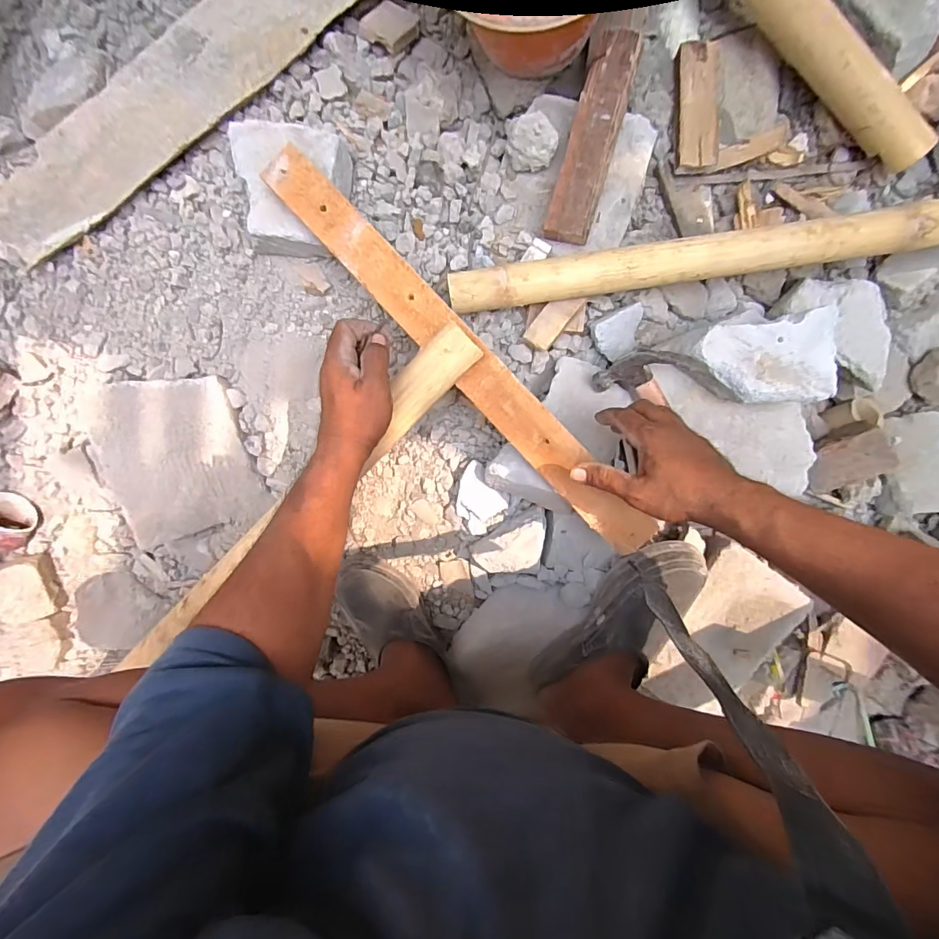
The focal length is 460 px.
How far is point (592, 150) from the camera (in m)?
0.586
